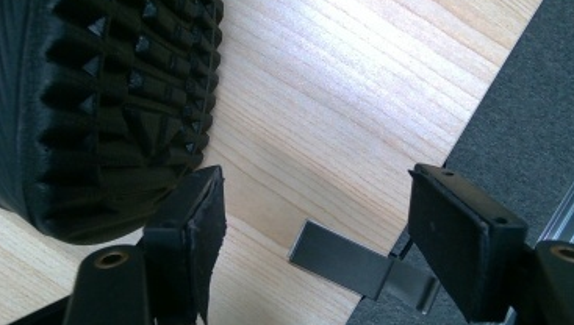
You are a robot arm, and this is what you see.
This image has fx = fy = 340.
Need the closer of pixel (222, 3) and pixel (535, 71) to the camera.
(A) pixel (535, 71) (B) pixel (222, 3)
B
Between pixel (322, 50) and pixel (116, 153), which is further from where the shot was taken?
(A) pixel (322, 50) (B) pixel (116, 153)
A
Distance from camera: which is greater, pixel (424, 111) or pixel (479, 314)?
(A) pixel (424, 111) (B) pixel (479, 314)
A
How far away from the viewer does pixel (330, 272) sit?
(A) 15.5 cm (B) 34.4 cm (C) 10.4 cm (D) 23.1 cm
A
